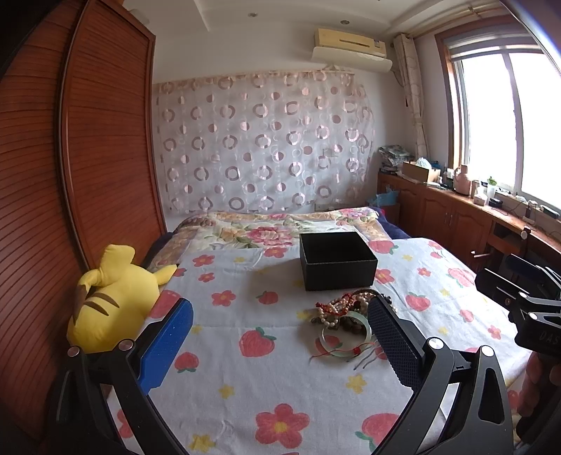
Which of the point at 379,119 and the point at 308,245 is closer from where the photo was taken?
the point at 308,245

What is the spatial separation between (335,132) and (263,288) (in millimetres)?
2084

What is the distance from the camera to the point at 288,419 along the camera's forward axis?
16.6 cm

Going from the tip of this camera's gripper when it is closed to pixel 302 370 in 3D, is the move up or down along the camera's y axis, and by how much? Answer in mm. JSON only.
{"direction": "down", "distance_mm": 126}

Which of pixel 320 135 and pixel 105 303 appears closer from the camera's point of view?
pixel 105 303

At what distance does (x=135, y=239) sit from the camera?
94.0 cm

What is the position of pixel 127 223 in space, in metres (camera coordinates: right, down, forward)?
(-0.752, -0.073, 0.868)

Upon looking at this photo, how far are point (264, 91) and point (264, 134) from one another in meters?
0.469

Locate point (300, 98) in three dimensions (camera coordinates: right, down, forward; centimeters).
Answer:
(20.1, -140.4, 183.3)

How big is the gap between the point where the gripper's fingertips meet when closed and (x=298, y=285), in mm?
266

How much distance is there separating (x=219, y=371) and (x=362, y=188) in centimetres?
236.4

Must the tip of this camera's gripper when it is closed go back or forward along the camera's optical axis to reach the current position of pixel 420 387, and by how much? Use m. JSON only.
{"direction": "back", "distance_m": 0.087}

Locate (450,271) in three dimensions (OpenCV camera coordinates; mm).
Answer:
(391, 76, 379)

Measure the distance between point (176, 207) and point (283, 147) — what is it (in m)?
1.308

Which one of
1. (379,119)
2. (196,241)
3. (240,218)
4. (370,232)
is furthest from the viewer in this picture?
(379,119)

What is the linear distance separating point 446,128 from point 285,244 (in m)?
1.941

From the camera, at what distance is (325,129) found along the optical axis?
1976mm

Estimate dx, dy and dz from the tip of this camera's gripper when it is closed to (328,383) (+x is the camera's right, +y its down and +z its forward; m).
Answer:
(0.057, 0.134, 0.076)

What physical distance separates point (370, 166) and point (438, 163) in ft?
2.603

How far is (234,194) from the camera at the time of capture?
217.1 cm

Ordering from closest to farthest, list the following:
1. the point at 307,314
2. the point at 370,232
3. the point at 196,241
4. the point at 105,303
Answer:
the point at 307,314 < the point at 105,303 < the point at 196,241 < the point at 370,232

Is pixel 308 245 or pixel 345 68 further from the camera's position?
pixel 345 68

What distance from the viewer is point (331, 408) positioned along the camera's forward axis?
17.5cm

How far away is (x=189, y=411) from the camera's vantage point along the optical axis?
0.167 meters

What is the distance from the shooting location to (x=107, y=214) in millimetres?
702

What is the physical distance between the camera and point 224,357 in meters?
0.246

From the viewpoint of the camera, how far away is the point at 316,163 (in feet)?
6.987
